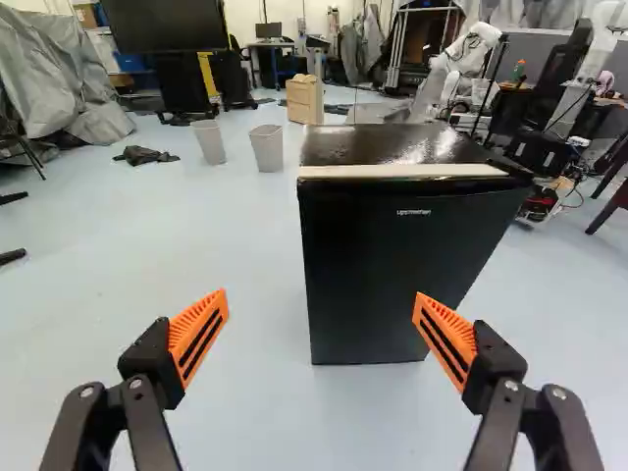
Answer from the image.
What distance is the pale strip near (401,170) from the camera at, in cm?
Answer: 48.9 cm
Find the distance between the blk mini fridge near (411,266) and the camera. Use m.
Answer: 0.592 m
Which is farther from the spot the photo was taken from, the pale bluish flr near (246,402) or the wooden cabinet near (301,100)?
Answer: The wooden cabinet
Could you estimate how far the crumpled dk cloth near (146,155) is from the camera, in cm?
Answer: 251.9 cm
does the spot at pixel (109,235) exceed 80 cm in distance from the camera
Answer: Yep
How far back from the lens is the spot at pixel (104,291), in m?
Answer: 1.208 m
